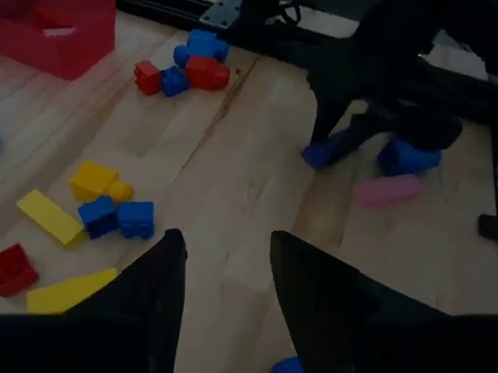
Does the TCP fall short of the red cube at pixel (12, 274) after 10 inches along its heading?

Nope.

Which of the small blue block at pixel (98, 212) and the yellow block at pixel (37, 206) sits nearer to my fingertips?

The small blue block.

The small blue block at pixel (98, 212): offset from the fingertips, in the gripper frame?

4.1 inches to the left, then 2.7 inches down, then 7.2 inches forward.

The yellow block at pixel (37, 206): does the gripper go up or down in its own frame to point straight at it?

Down.

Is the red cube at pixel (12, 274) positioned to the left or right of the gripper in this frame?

Left.

